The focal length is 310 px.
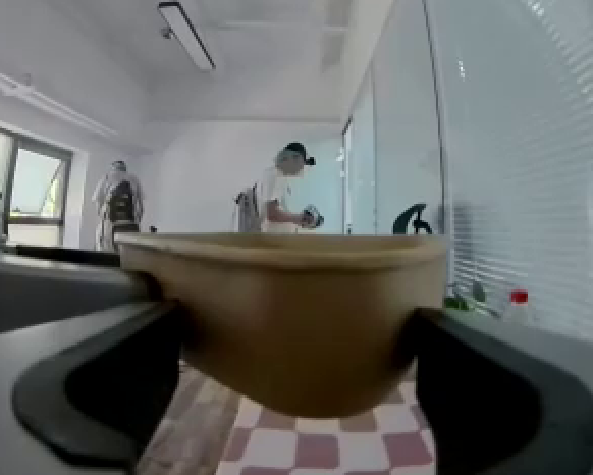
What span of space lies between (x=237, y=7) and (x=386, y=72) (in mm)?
2173

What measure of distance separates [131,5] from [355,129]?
279.0 centimetres

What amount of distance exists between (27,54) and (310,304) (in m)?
3.44

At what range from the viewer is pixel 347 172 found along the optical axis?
12.190 ft

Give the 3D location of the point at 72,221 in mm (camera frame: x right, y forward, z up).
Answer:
(-2745, 3338, 79)

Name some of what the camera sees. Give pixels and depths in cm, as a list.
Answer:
- container (286,325): 7.7 cm

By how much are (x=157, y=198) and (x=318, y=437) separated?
171.23 inches

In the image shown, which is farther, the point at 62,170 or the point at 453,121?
the point at 62,170

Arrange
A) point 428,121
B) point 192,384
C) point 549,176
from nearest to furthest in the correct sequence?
point 549,176 < point 428,121 < point 192,384

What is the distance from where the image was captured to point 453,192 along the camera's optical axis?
102.0 centimetres

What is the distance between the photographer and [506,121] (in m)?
0.67

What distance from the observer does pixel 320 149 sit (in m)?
4.10

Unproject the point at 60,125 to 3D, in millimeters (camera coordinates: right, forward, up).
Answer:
(-2602, 2713, 1083)

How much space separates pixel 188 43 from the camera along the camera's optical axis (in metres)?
2.58

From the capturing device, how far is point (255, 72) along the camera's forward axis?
159.47 inches

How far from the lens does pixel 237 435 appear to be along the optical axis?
47.9cm

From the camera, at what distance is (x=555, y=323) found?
1.824 ft

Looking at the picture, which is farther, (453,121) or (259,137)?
(259,137)
